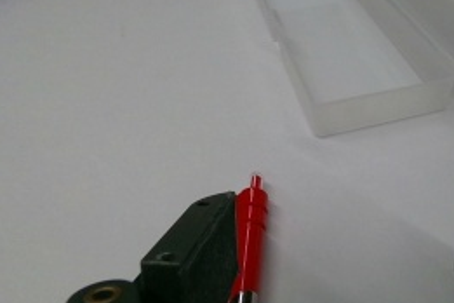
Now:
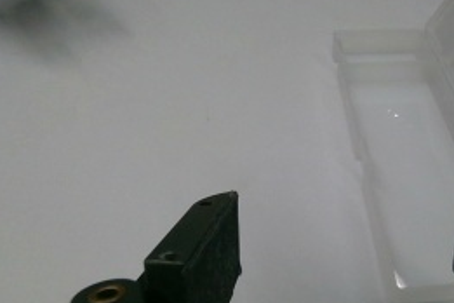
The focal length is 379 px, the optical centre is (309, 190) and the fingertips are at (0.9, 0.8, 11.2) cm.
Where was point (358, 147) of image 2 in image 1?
[275, 33]
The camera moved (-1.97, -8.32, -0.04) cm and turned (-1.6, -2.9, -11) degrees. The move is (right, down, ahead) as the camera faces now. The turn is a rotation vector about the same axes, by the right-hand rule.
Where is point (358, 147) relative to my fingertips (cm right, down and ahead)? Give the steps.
Match in image 1: (275, 33)
Lens distortion: small
With the camera's turn undone = (275, 33) rotated by (1.6, 2.9, 11) degrees = (326, 19)
Shift in y = 19 - 147 = -128 px
Pixels from centre = 19 - 190 = -171 px
Depth = (focal length · move down - pixels from centre · move ahead) / shift = (379 · (-8.32) - (-171) · (-0.04)) / (-128) = (-3153.28 - 6.84) / (-128) = -3160.12 / (-128) = 24.7 cm
Right of the camera = (x - centre x) · depth / focal length = (358 - 309) · 24.7 / 379 = 3.2 cm
Down from the camera = (y - centre y) · depth / focal length = (147 - 190) · 24.7 / 379 = -2.8 cm
From the fingertips = (right, down, depth) - fingertips = (3.2, -2.8, 24.7) - (0.9, 0.8, 11.2) = (2.3, -3.6, 13.5) cm
Between the fingers? no
